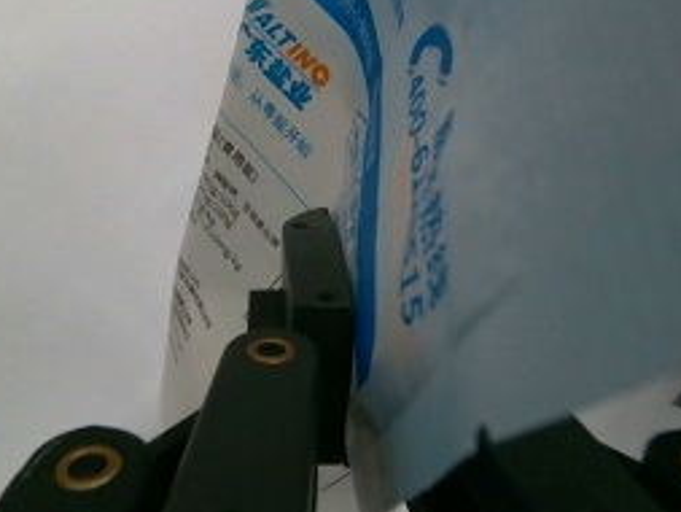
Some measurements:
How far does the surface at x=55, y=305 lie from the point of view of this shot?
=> 239 mm
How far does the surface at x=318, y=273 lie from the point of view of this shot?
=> 93 mm
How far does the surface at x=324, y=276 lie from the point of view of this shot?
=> 92 mm
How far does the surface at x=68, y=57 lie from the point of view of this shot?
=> 299 mm
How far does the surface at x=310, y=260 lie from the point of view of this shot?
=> 96 mm
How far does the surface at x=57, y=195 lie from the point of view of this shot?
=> 262 mm
